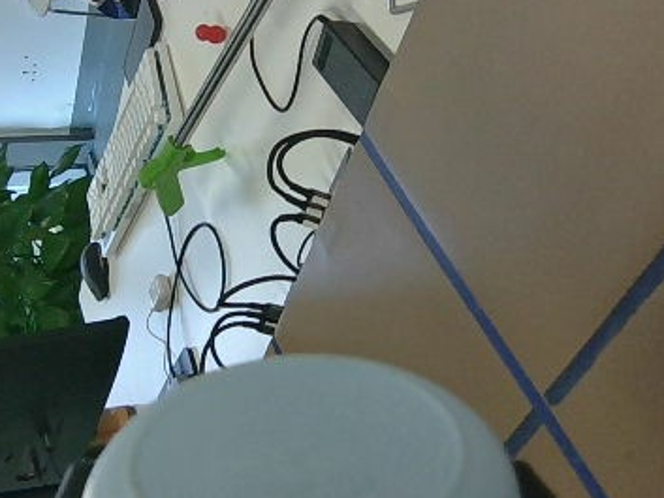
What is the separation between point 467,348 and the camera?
570 millimetres

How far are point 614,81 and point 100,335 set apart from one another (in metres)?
0.677

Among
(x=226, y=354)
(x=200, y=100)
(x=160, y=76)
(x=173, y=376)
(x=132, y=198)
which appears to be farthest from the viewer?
(x=132, y=198)

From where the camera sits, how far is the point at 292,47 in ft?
2.850

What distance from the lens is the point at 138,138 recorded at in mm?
1219

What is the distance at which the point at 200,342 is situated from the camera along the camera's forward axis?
45.49 inches

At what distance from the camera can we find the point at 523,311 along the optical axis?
52.3cm

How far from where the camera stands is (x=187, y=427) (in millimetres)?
125

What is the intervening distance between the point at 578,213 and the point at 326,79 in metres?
0.346

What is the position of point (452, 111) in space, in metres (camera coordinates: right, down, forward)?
(0.075, -0.087, 0.558)

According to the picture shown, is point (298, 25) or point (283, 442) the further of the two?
point (298, 25)

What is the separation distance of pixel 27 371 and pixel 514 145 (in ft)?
2.162

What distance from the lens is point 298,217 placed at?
2.648 ft

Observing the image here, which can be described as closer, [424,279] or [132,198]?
[424,279]

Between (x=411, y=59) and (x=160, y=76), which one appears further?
(x=160, y=76)

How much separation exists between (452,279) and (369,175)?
0.111 metres

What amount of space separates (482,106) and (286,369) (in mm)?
420

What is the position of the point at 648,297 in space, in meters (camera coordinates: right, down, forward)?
(0.153, 0.023, 0.449)

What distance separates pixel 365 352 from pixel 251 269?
346 mm

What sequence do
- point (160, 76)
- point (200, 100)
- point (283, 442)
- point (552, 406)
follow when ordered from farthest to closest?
point (160, 76) > point (200, 100) > point (552, 406) > point (283, 442)

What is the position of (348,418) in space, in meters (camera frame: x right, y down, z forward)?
(0.002, 0.024, 0.127)

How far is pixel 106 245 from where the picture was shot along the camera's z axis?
1.459 metres

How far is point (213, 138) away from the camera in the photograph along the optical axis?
106.1 cm
